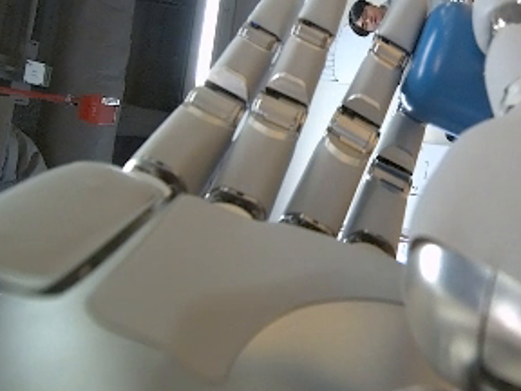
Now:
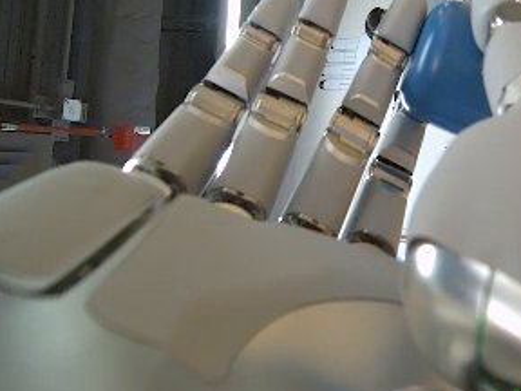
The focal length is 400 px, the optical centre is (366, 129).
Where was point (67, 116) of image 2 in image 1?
[29, 79]
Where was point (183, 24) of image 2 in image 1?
out of view
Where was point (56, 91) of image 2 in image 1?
[18, 51]
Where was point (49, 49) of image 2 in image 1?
[13, 6]
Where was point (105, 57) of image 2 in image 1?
[75, 20]
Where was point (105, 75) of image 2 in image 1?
[73, 39]
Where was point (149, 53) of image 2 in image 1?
[122, 21]
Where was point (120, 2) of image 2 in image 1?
out of view
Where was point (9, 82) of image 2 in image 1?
out of view
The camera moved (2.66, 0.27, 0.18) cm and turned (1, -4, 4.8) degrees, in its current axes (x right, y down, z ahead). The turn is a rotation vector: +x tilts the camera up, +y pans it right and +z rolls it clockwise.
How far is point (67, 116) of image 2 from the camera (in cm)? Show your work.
In image 1: (29, 79)
Lens distortion: small
Corrected for the turn = (29, 79) rotated by (-1, 4, -4.8) degrees = (72, 114)
Parallax in x = 72 - 67 = 5 px, too small to triangulate
Depth: about 239.3 cm
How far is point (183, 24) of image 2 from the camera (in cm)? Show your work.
In image 1: out of view, so can't triangulate
Depth: about 396.9 cm
